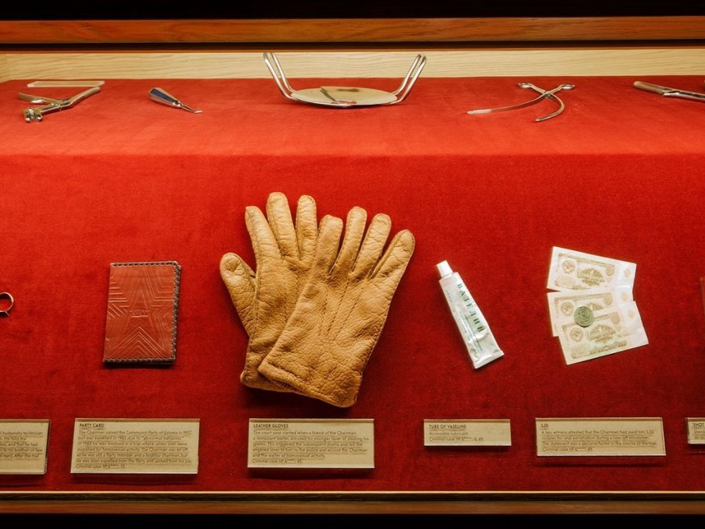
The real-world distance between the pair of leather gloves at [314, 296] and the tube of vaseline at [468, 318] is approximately 18.6 centimeters.
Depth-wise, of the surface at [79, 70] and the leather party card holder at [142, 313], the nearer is the leather party card holder at [142, 313].
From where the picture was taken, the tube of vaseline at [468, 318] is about 101.5 centimeters away.
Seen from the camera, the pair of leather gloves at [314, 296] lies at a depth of 99.1 centimeters.
